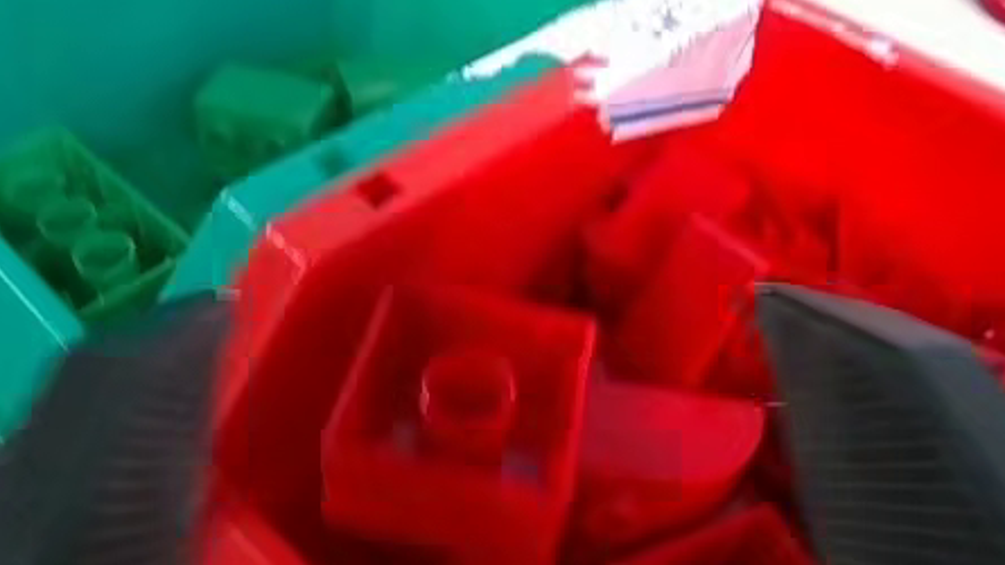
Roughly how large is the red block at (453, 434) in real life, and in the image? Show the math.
Real size ≈ 4.1 cm
Endpoints: (433, 545), (479, 291)
Apparent size = √((479 - 433)² + (545 - 291)²) = 258 px
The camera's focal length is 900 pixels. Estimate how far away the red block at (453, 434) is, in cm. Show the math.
Distance from the camera = focal length · real size / apparent size = 900 · 4.1 / 258 = 14.3 cm
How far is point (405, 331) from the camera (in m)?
0.151
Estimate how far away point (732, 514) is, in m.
0.158
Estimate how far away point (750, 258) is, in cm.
17.0
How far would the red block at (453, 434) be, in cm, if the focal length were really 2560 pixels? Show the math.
Distance from the camera = focal length · real size / apparent size = 2560 · 4.1 / 258 = 40.7 cm
